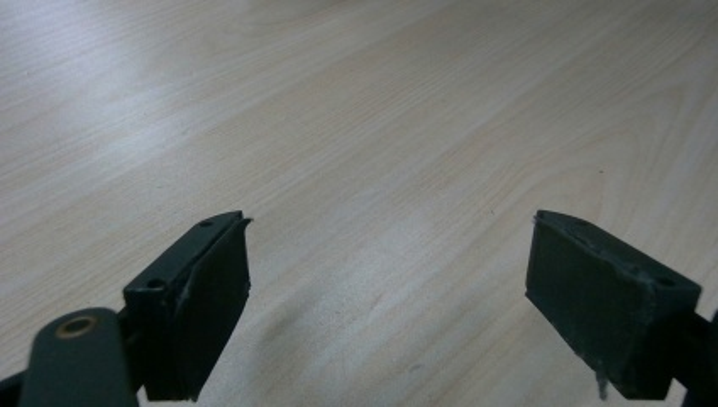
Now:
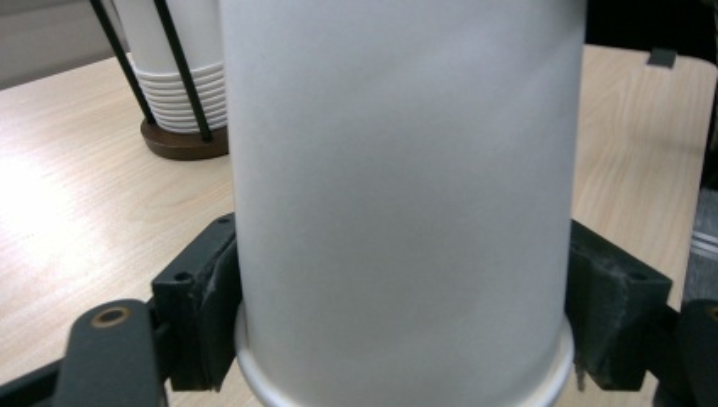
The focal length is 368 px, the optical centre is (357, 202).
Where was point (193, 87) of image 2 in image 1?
out of view
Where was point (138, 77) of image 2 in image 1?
out of view
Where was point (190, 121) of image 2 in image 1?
out of view
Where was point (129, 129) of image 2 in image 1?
out of view
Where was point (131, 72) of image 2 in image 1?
out of view
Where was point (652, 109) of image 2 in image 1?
out of view
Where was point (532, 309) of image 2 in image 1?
out of view
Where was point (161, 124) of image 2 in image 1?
out of view
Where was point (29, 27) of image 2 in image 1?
out of view
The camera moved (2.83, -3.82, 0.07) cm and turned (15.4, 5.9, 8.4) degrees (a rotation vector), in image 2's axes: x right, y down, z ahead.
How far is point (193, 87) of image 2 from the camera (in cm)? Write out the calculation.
In image 1: out of view, so can't triangulate
Depth by eye ~ 23.7 cm
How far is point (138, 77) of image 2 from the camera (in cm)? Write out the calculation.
In image 1: out of view, so can't triangulate
Depth by eye ~ 25.7 cm
